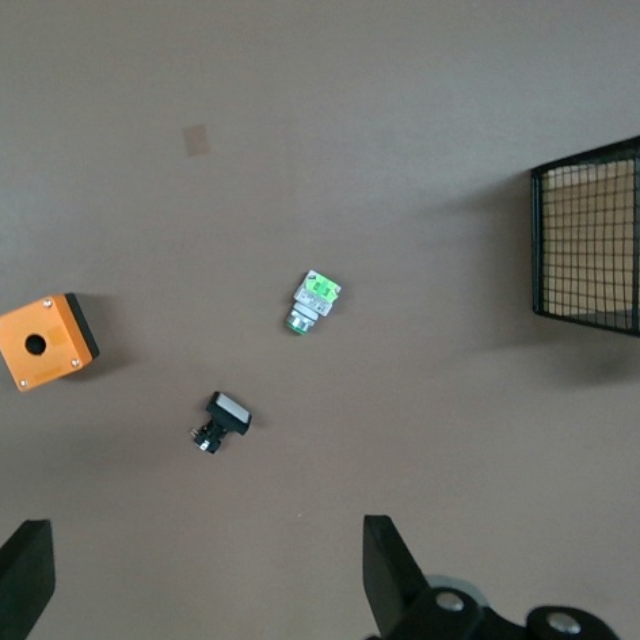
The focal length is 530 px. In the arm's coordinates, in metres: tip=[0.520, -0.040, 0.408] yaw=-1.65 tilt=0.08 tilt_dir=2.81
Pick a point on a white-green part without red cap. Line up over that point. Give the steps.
White-green part without red cap: pixel (316, 294)
Going straight down, the gripper lands at: (242, 326)
Gap right in the picture ≈ 0.077 m
Gap up in the picture ≈ 0.035 m
Picture right, in the arm's axes = (cos(yaw), sin(yaw)) = (cos(-1.65), sin(-1.65)) = (-0.079, -0.997)
Picture up, in the arm's axes = (-sin(yaw), cos(yaw)) = (0.997, -0.079)
Move = gap right × picture right + gap up × picture up = 0.077 × (-0.079, -0.997) + 0.035 × (0.997, -0.079) = (0.029, -0.080) m
Goal = tip + move = (0.520, -0.040) + (0.029, -0.080) = (0.549, -0.120) m
Distance to move = √(0.029² + (-0.080)²) = 0.085 m
Lined up already (within 0.02 m)? 0.085 ≥ 0.02, so no
